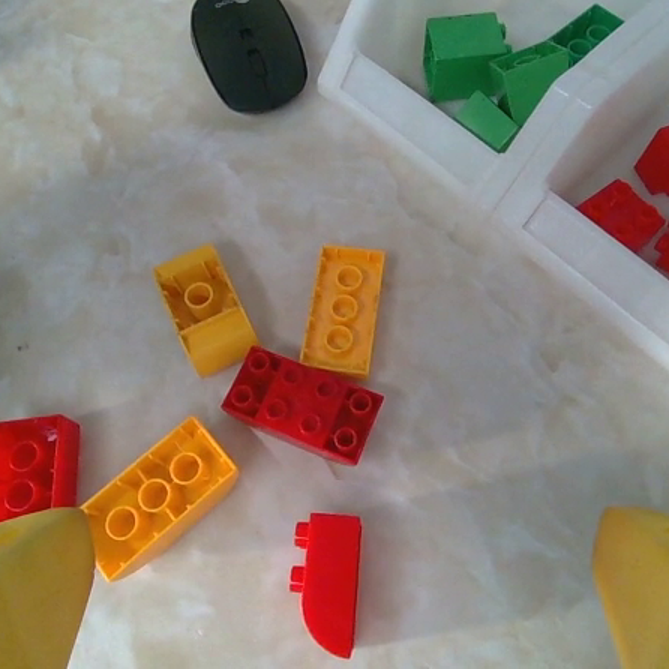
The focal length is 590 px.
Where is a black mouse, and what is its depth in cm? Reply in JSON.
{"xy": [251, 44], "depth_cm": 33.2}
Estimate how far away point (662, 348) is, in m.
0.242
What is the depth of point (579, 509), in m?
0.248
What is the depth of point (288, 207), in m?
0.317
